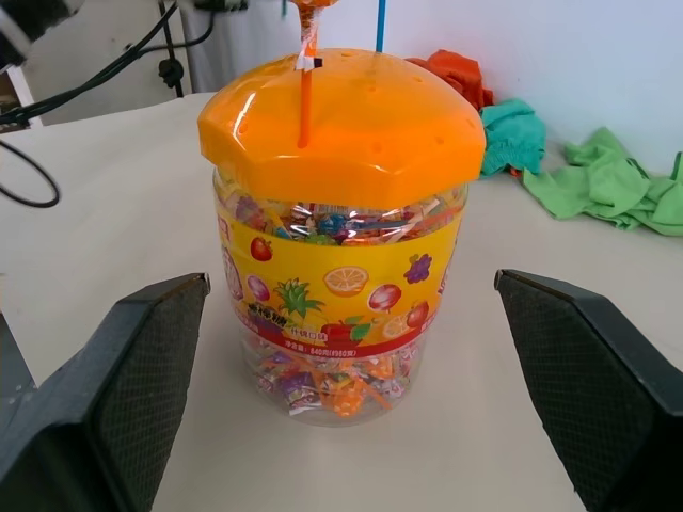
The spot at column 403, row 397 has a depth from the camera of 12.0 inches.
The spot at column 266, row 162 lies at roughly 6.7 inches from the camera.
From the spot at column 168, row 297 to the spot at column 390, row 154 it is 4.5 inches.
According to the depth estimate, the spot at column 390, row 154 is 6.6 inches from the camera.
